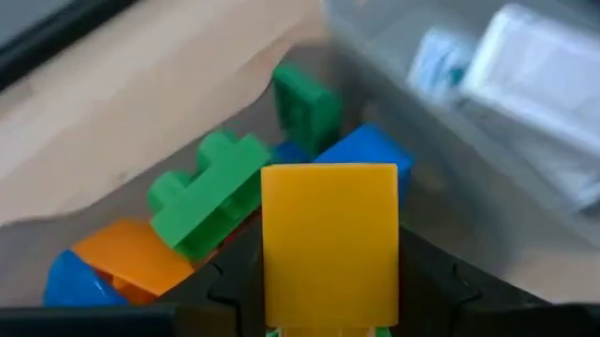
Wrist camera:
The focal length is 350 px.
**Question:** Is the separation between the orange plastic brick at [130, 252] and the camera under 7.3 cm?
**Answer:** No.

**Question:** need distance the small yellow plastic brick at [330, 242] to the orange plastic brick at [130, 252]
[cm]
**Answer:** 13.5

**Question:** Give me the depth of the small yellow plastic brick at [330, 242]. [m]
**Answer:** 0.084

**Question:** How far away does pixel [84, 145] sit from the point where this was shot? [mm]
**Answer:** 250

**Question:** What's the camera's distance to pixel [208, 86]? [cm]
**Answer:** 26.7

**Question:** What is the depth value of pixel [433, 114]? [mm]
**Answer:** 165

